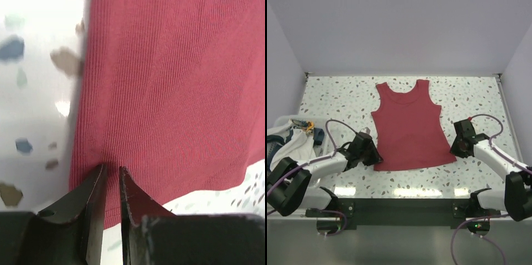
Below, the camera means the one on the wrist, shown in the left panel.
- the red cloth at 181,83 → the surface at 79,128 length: 8.5 cm.
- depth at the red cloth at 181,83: 16.5 cm.
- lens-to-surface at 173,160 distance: 19.3 cm.
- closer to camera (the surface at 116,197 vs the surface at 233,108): The surface at 116,197.
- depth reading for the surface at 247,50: 19.2 cm.
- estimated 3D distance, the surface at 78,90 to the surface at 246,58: 15.8 cm.
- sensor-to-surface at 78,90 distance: 12.3 cm.
